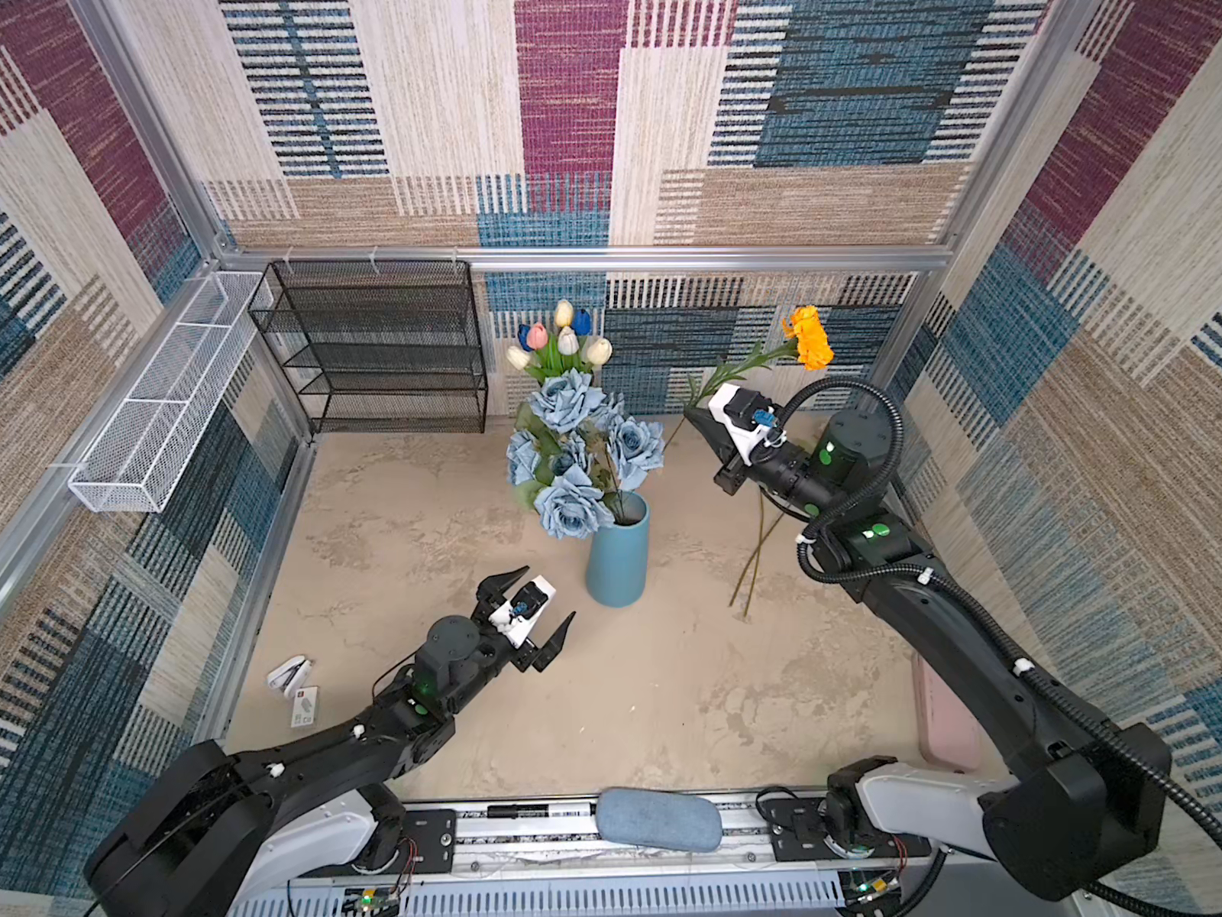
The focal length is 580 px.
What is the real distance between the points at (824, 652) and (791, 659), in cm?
5.7
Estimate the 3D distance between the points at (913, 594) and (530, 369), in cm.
64.4
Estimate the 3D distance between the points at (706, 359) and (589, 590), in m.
0.539
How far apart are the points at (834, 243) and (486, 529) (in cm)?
78.5
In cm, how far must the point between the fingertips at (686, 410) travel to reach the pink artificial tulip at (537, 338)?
33.3
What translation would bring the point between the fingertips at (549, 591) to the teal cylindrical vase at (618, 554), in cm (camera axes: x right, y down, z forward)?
9.9, -4.8, 2.6
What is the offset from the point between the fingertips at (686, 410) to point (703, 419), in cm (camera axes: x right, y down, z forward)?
1.4, 1.3, -3.0
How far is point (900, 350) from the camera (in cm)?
113.3
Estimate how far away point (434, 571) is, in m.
1.007
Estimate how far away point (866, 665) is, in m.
0.902
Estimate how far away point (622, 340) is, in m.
1.145
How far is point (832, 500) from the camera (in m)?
0.592
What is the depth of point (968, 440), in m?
0.964
